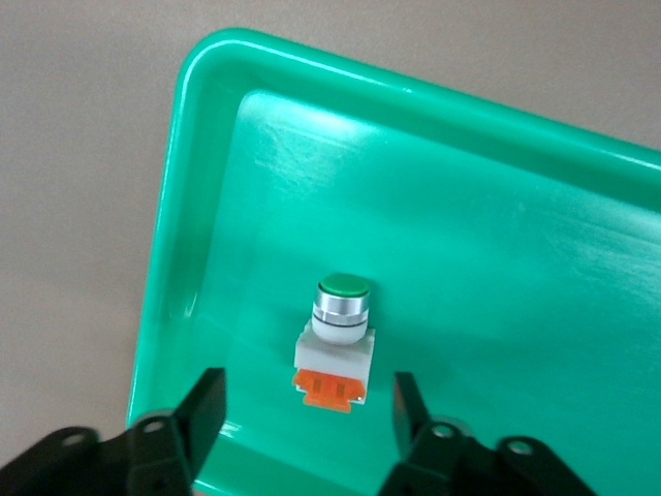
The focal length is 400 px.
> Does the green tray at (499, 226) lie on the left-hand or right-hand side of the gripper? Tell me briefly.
Right for the green tray.
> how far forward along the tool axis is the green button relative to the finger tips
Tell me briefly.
About 1.6 in along the axis.
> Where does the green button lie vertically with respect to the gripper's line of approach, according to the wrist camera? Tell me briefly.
Around 1.7 in up, I think.
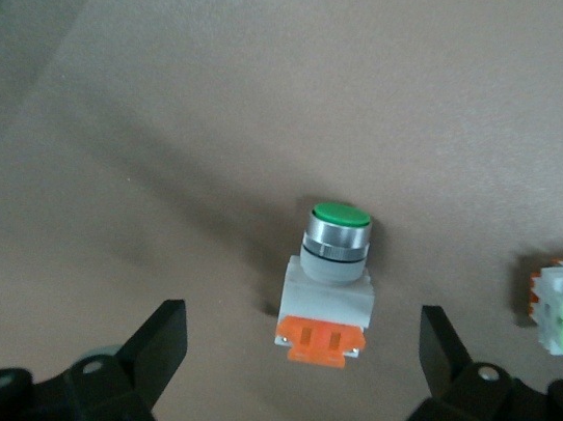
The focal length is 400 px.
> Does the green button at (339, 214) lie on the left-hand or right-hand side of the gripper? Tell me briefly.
Right for the green button at (339, 214).
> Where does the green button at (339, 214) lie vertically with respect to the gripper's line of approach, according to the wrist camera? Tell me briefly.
Around 1.9 in up, I think.
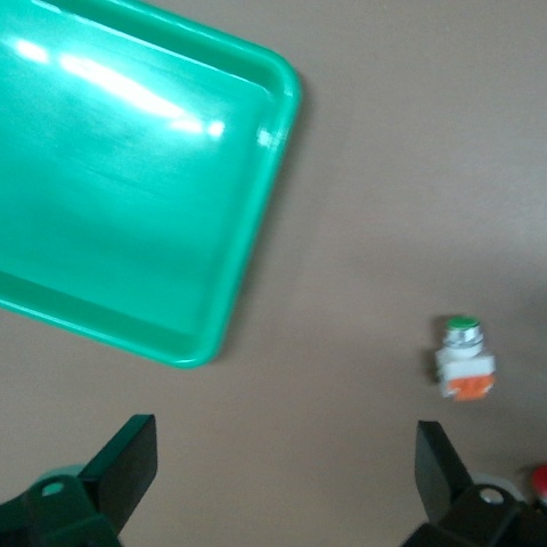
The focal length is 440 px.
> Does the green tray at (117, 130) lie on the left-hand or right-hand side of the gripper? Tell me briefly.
Left for the green tray.
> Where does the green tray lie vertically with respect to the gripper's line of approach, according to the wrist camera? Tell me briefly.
Around 6.3 in up, I think.
